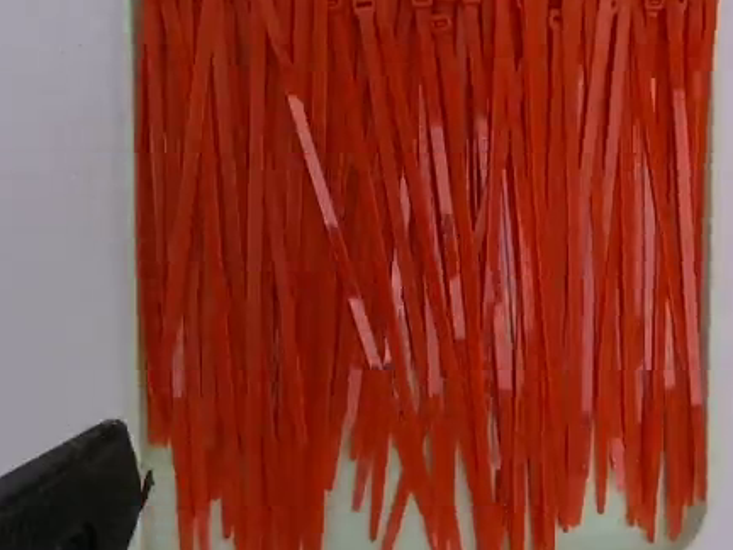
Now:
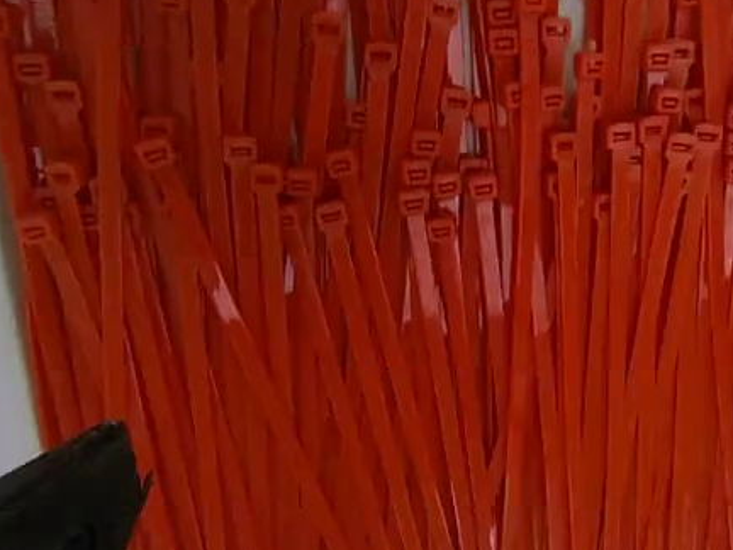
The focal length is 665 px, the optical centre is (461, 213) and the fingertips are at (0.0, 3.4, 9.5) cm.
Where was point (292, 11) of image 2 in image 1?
out of view
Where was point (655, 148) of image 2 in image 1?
out of view
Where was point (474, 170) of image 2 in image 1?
out of view
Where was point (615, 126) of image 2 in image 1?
out of view
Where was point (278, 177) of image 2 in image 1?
out of view
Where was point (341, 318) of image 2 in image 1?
[366, 80]
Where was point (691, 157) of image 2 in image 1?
out of view
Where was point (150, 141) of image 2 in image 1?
out of view
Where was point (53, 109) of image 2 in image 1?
out of view
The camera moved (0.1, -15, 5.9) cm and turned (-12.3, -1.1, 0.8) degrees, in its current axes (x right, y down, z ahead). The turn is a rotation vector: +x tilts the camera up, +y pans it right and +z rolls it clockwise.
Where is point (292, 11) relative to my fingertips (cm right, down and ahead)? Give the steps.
Same point in image 1: out of view, so can't triangulate
Estimated depth ~ 18.9 cm
Right of the camera = (x - centre x) * depth / focal length = (292 - 461) * 18.9 / 665 = -4.8 cm
Down from the camera = (y - centre y) * depth / focal length = (11 - 213) * 18.9 / 665 = -5.7 cm
Offset = (right, down, depth) - fingertips = (-4.8, -5.7, 18.9) - (0.0, 3.4, 9.5) = (-4.8, -9.1, 9.4) cm
If I closed now, would that point be between the fingertips? no
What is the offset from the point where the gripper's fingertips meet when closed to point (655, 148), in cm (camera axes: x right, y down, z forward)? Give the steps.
Same point in image 1: out of view, so can't triangulate
Estimated depth ~ 21.1 cm
Right of the camera = (x - centre x) * depth / focal length = (655 - 461) * 21.1 / 665 = 6.2 cm
Down from the camera = (y - centre y) * depth / focal length = (148 - 213) * 21.1 / 665 = -2.1 cm
Offset = (right, down, depth) - fingertips = (6.2, -2.1, 21.1) - (0.0, 3.4, 9.5) = (6.2, -5.5, 11.6) cm
If I closed now, would that point be between the fingertips? no
